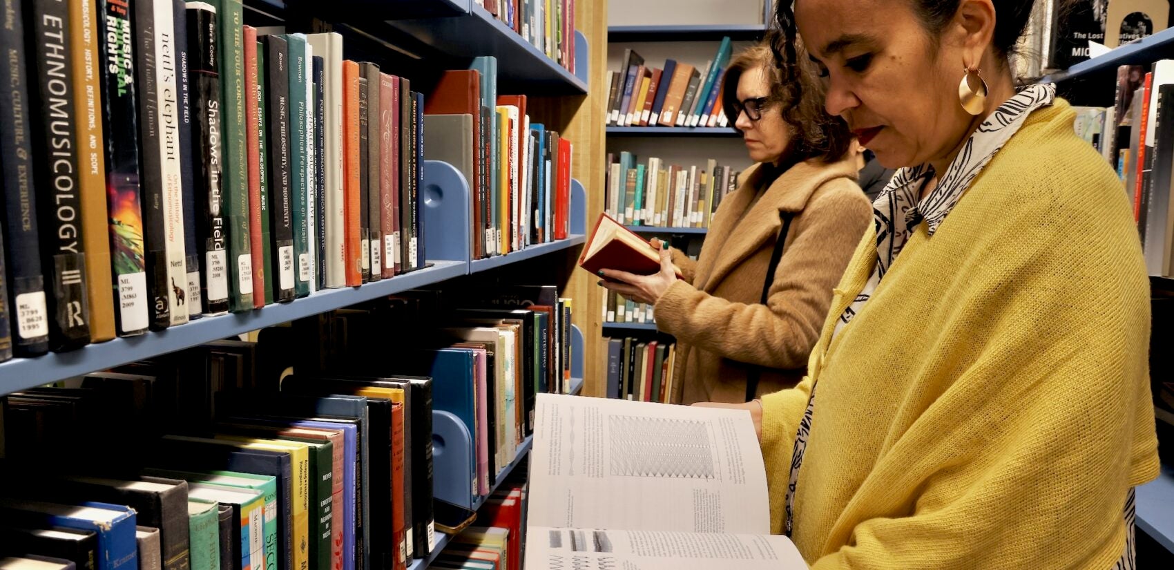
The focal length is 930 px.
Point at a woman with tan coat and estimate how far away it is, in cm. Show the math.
Position in the image: (744, 247)
Endpoints: (713, 399), (811, 67)
Size in the image = sqrt((811 - 713)**2 + (399 - 67)**2) = 346 px
Actual size ~ 62.7 cm
Depth = focal length * actual size / size in the image = 930 * 62.7 / 346 = 168.5 cm
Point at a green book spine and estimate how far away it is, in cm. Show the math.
Position in the image: (298, 164)
Endpoints: (296, 36), (301, 295)
Size in the image = sqrt((301 - 296)**2 + (295 - 36)**2) = 259 px
Actual size ~ 24.4 cm
Depth = focal length * actual size / size in the image = 930 * 24.4 / 259 = 87.6 cm
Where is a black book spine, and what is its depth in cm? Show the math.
Position in the image: (278, 167)
Endpoints: (273, 35), (283, 301)
Size in the image = sqrt((283 - 273)**2 + (301 - 35)**2) = 266 px
Actual size ~ 24.1 cm
Depth = focal length * actual size / size in the image = 930 * 24.1 / 266 = 84.3 cm
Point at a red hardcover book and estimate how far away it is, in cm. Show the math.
Position in the image: (254, 157)
Endpoints: (249, 26), (258, 308)
Size in the image = sqrt((258 - 249)**2 + (308 - 26)**2) = 282 px
Actual size ~ 24.4 cm
Depth = focal length * actual size / size in the image = 930 * 24.4 / 282 = 80.5 cm
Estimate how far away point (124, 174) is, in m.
0.670
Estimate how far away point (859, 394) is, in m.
0.876
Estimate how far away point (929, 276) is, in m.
0.823
